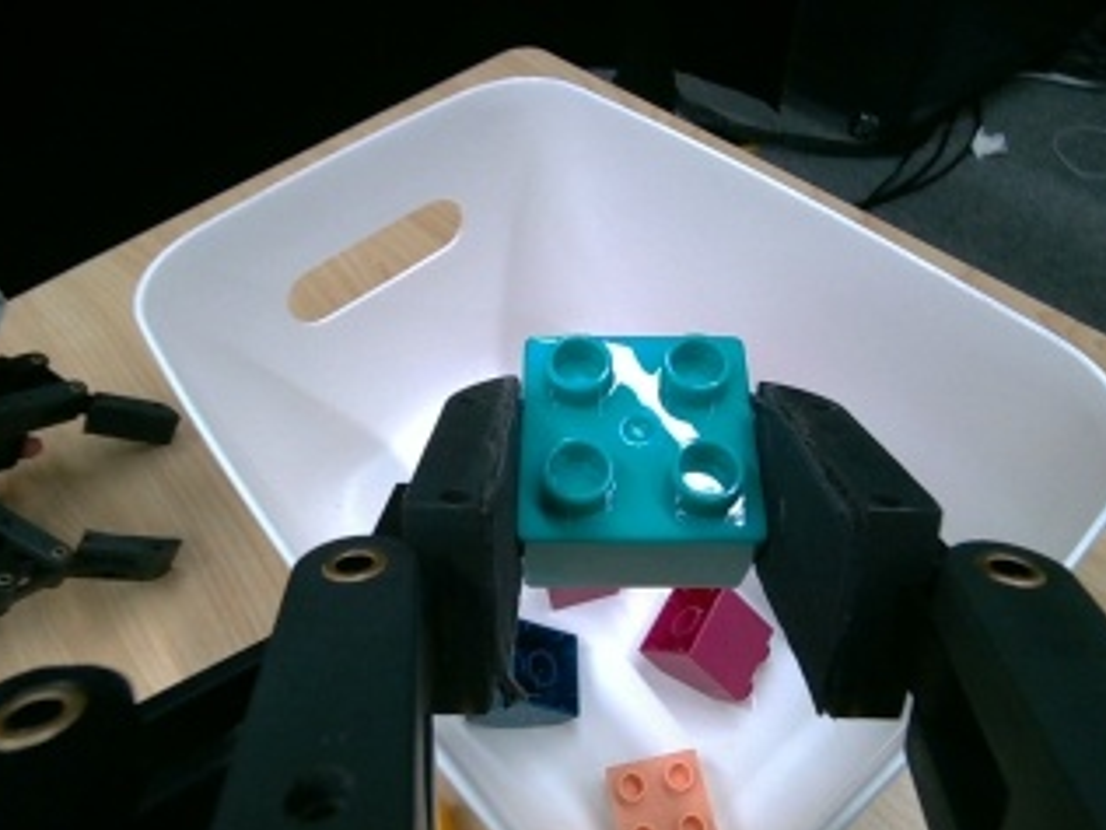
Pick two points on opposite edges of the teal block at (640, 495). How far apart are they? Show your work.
Real span ≈ 3.8 cm
Opposite edges: (640, 337), (640, 586)
Span in pixels = 586 − 337 = 249 px
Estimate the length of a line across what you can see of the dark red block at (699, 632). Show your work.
Real span ≈ 4.1 cm
Opposite edges: (660, 613), (760, 663)
Span in pixels = √((760 − 660)² + (663 − 613)²) = 112 px
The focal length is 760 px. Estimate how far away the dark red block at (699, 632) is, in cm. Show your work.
Distance from the camera = focal length × real span / span in pixels = 760 × 4.1 / 112 = 27.8 cm
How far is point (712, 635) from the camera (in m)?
0.273
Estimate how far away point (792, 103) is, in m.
1.681
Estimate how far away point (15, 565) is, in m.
0.296
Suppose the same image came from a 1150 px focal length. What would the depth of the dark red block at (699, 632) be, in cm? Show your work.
Distance from the camera = focal length × real span / span in pixels = 1150 × 4.1 / 112 = 42.1 cm
